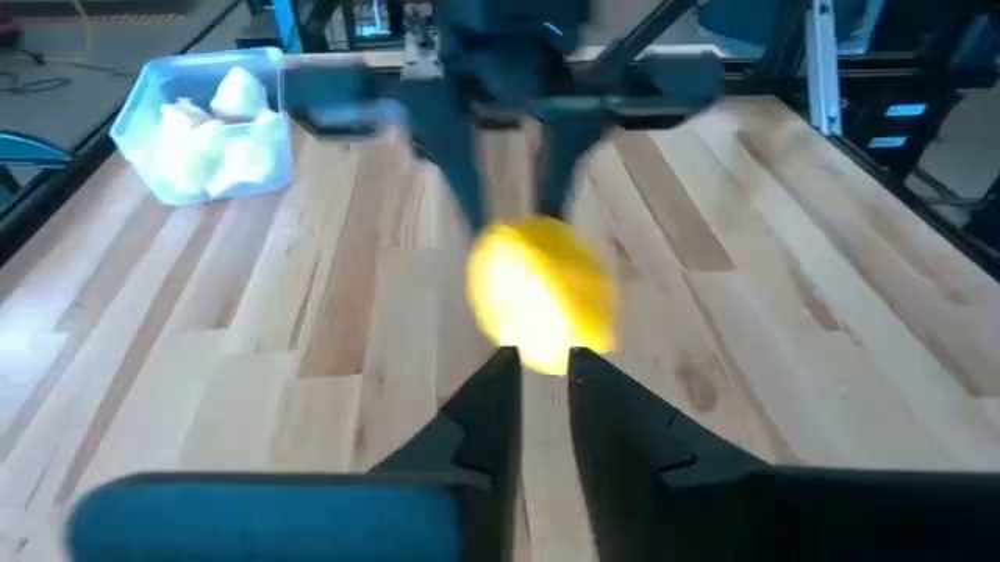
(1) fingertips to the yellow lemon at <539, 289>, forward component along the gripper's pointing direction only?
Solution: approx. 0.073m
